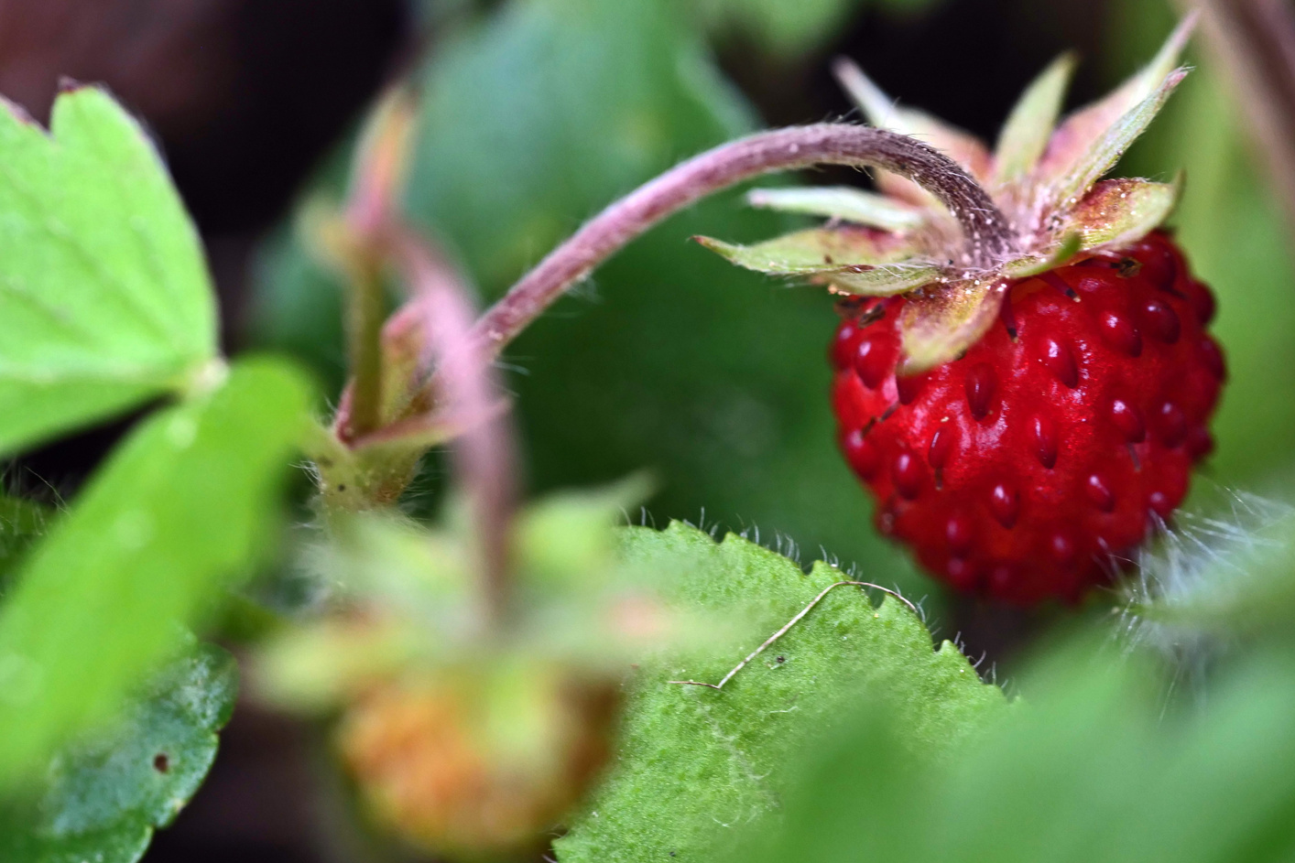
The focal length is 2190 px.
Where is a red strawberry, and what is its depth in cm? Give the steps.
Pixel: (1014, 339)
Opposite edges: (1027, 91), (1040, 598)
Size in pixels = sqrt((1040 - 1027)^2 + (598 - 91)^2) = 507 px
Real size: about 1.6 cm
Distance = focal length * real size / size in pixels = 2190 * 1.6 / 507 = 6.9 cm
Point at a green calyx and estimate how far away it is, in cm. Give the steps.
Pixel: (1017, 186)
Opposite edges: (741, 265), (1186, 70)
Size in pixels = sqrt((1186 - 741)^2 + (265 - 70)^2) = 486 px
Real size: about 1.5 cm
Distance = focal length * real size / size in pixels = 2190 * 1.5 / 486 = 6.8 cm
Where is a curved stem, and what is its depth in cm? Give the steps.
Pixel: (734, 172)
Opposite edges: (480, 318), (952, 159)
Size in pixels = sqrt((952 - 480)^2 + (318 - 159)^2) = 498 px
Real size: about 1.4 cm
Distance = focal length * real size / size in pixels = 2190 * 1.4 / 498 = 6.2 cm
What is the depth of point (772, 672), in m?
0.064
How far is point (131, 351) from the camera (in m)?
0.059
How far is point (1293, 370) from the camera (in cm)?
9.5
